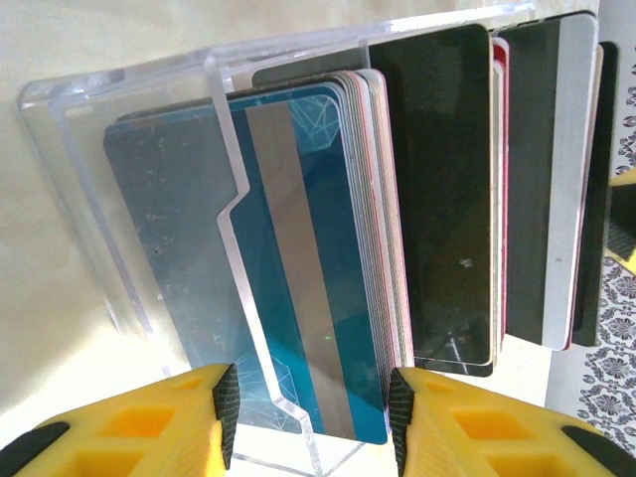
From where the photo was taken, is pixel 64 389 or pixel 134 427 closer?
pixel 134 427

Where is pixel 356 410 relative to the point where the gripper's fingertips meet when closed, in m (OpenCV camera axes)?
(0.010, 0.007, 0.002)

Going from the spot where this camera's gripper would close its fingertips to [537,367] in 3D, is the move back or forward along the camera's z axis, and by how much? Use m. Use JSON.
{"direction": "forward", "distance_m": 0.399}

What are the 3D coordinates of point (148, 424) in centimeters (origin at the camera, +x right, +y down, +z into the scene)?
(-3.0, 3.3, 7.1)

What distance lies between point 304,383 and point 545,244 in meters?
0.07

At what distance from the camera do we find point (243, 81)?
0.09 m

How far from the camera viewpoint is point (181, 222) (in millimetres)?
94

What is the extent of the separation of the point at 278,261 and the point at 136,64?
6.1 centimetres

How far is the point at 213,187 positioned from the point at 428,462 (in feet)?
0.22

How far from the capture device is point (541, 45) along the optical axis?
0.09m

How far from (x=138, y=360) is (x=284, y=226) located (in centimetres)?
6.1

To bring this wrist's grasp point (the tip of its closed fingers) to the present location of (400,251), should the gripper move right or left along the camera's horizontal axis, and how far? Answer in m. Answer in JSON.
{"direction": "right", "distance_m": 0.020}

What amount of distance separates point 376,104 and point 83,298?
82 mm

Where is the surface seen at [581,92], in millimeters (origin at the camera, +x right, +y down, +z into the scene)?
(62, -34, 89)

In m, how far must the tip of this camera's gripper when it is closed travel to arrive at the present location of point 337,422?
0.01

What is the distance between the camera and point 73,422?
63 millimetres

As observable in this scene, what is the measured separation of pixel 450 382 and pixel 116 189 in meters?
0.09

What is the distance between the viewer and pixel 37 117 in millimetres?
83

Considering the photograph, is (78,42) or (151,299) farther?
(151,299)

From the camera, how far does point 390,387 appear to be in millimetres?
93

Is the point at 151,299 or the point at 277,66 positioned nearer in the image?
the point at 277,66

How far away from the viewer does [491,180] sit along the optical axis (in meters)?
0.09

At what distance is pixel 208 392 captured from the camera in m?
0.07

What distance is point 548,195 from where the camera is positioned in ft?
0.33

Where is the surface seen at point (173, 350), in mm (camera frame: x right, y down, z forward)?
(-41, 32, 115)
